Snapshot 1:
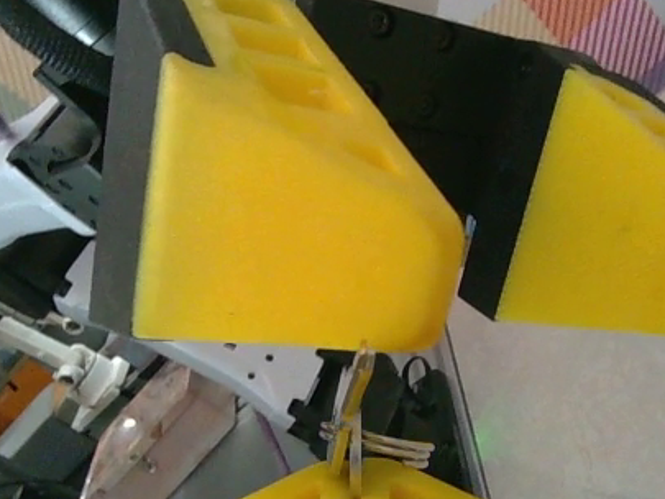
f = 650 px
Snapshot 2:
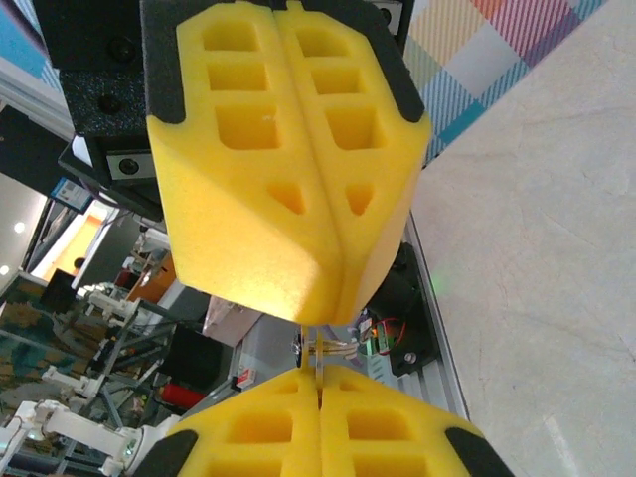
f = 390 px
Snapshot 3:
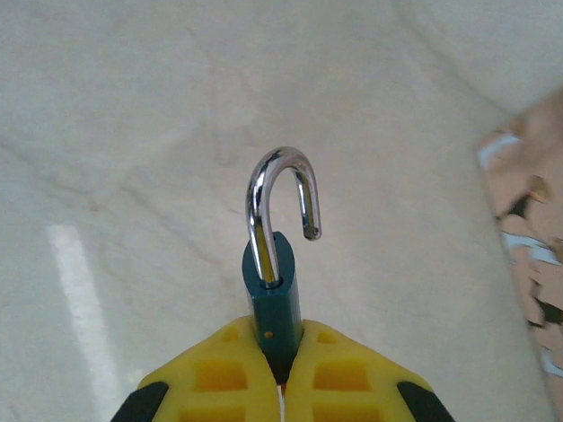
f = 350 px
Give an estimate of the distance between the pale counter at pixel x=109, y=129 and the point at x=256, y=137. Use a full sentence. The real-world distance between the pale counter at pixel x=109, y=129 and the point at x=256, y=137 is approximately 79 millimetres.
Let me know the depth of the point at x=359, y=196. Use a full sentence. Measured from the camera, the point at x=359, y=196 is 189 millimetres away.
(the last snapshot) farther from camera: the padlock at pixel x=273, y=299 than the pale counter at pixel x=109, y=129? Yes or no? no
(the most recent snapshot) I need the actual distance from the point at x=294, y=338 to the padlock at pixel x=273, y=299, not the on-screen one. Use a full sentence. The segment joining the point at x=294, y=338 and the padlock at pixel x=273, y=299 has a length of 12 millimetres.
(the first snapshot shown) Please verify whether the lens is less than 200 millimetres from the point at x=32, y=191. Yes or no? no
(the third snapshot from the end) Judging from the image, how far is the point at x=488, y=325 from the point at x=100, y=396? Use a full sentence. A string stretched from the point at x=488, y=325 to the point at x=100, y=396 would measure 987 millimetres.
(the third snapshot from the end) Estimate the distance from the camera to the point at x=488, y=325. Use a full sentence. The point at x=488, y=325 lies at roughly 609 millimetres from the camera.
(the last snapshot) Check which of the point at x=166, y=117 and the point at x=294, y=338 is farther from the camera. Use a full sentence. Between the point at x=166, y=117 and the point at x=294, y=338, the greater distance from the camera belongs to the point at x=166, y=117.
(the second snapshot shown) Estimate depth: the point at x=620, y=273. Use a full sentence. From the lens, the point at x=620, y=273 is about 333 millimetres away.
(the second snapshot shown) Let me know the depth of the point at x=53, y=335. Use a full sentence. The estimated depth of the point at x=53, y=335 from the camera is 3343 millimetres.
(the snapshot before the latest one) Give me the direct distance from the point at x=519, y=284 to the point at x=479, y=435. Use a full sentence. A string stretched from the point at x=519, y=284 to the point at x=479, y=435 would measure 397 millimetres.
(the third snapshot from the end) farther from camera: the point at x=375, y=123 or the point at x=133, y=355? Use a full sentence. Of the point at x=375, y=123 and the point at x=133, y=355, the one with the larger depth is the point at x=133, y=355.
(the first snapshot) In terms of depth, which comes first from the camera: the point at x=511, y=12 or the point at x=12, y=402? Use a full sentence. Between the point at x=511, y=12 and the point at x=12, y=402, the one more in the foreground is the point at x=511, y=12.
